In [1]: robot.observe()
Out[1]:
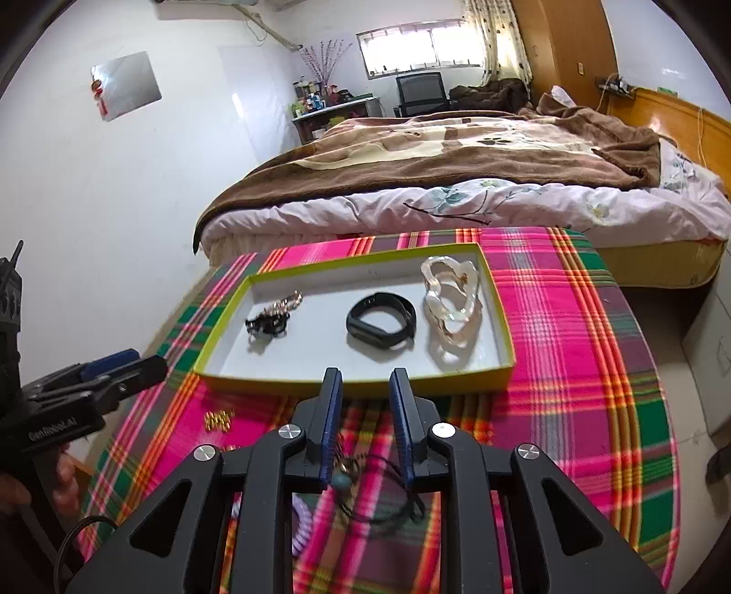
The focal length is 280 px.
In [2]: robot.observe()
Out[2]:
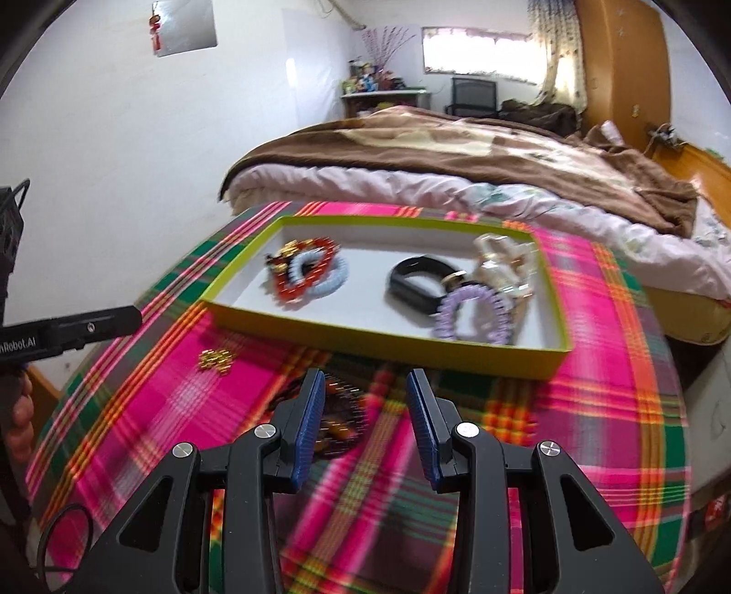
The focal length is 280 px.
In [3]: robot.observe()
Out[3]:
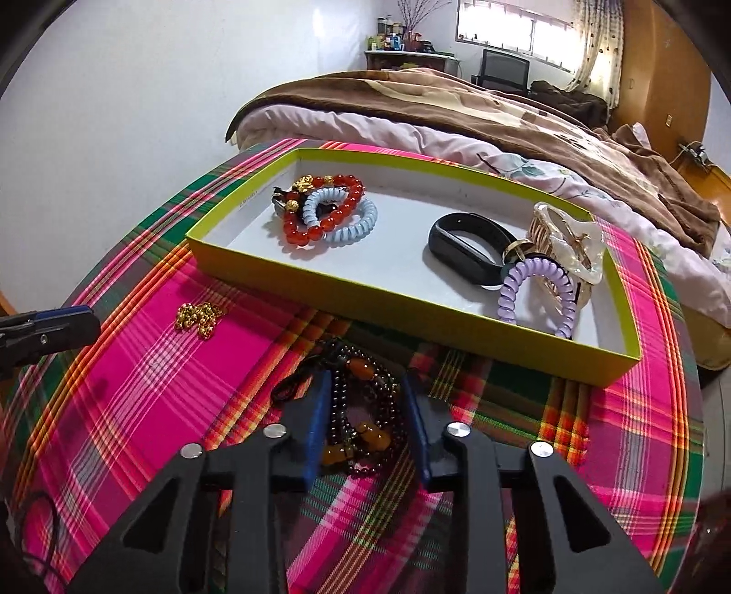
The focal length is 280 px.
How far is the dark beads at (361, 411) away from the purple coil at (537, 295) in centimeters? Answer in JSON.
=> {"value_cm": 13.1}
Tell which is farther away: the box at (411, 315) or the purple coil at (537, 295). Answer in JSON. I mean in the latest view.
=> {"value": "purple coil"}
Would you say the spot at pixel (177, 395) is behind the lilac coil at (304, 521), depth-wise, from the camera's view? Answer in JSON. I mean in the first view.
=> {"value": true}
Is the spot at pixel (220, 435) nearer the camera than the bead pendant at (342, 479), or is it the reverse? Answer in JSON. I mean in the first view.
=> {"value": "bead pendant at (342, 479)"}
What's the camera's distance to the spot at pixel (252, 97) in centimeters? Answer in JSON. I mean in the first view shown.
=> {"value_cm": 163.6}
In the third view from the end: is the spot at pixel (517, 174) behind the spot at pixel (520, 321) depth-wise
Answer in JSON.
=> {"value": true}
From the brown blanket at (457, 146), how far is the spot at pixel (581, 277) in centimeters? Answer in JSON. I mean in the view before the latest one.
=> {"value_cm": 78.8}
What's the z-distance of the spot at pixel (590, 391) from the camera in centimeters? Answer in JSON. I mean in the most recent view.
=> {"value_cm": 11.6}
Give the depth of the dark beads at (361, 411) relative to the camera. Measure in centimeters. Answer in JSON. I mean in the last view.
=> {"value_cm": 12.0}
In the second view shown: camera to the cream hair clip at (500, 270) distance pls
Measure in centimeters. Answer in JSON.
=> {"value_cm": 19.0}
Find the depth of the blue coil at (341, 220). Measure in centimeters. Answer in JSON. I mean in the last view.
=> {"value_cm": 18.2}
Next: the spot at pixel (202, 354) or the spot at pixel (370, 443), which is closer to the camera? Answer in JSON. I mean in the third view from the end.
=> {"value": "spot at pixel (370, 443)"}
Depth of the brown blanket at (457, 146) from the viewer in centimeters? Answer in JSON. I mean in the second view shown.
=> {"value_cm": 81.8}
